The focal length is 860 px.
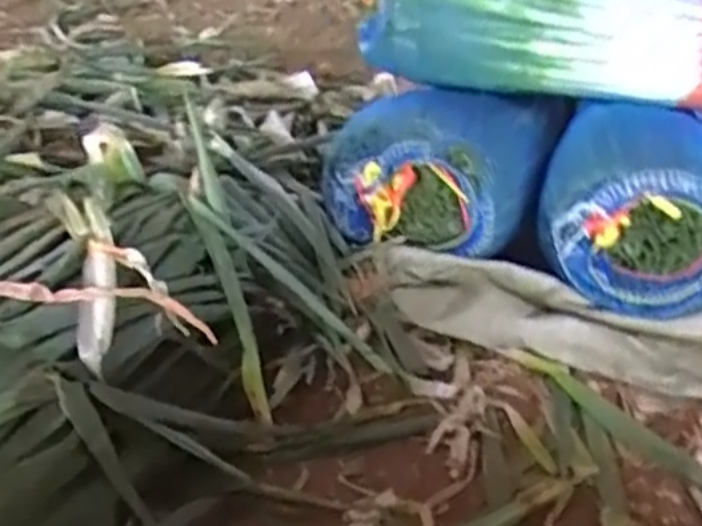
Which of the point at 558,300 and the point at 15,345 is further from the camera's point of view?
the point at 558,300

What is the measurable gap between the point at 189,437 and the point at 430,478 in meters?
0.30

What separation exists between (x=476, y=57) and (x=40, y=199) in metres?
0.85

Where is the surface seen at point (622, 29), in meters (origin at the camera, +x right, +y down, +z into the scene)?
(0.509, -0.437, 1.587)

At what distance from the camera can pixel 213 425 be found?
104.4 centimetres

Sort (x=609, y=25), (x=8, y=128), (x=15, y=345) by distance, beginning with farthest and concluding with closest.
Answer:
(x=8, y=128) > (x=609, y=25) > (x=15, y=345)

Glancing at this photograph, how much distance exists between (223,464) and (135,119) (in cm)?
104.0

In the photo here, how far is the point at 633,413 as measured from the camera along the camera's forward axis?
1173 millimetres

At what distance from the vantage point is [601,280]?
129.3 centimetres

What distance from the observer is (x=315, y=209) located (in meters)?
1.54

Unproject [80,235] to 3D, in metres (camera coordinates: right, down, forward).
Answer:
(-0.332, -0.034, 1.062)

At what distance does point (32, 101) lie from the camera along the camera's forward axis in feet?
6.32

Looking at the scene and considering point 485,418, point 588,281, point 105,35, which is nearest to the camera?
point 485,418

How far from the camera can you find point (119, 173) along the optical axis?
1.23 m

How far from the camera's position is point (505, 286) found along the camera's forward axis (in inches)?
53.02

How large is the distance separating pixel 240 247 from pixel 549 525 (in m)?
0.55

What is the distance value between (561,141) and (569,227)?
0.26 m

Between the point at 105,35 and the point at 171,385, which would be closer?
the point at 171,385

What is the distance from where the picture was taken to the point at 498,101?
1.60m

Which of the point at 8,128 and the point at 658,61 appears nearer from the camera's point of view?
the point at 658,61

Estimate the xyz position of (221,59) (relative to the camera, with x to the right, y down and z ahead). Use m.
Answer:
(-0.393, -0.621, 2.612)

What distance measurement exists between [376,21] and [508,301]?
2.238 ft

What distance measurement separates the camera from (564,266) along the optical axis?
128.7 centimetres
